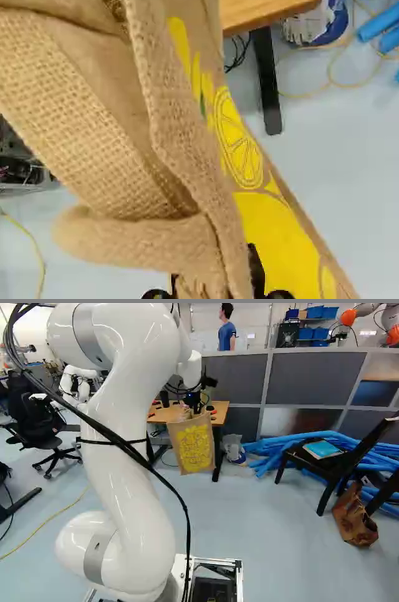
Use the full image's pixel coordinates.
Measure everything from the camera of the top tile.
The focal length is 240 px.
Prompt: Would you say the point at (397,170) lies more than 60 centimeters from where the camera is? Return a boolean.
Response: True

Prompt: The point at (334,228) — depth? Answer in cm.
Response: Approx. 88.5 centimeters

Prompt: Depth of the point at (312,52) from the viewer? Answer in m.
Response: Approx. 1.047 meters

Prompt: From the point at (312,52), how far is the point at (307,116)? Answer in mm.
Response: Approx. 261 millimeters

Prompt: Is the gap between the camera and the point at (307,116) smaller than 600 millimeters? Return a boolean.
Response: False

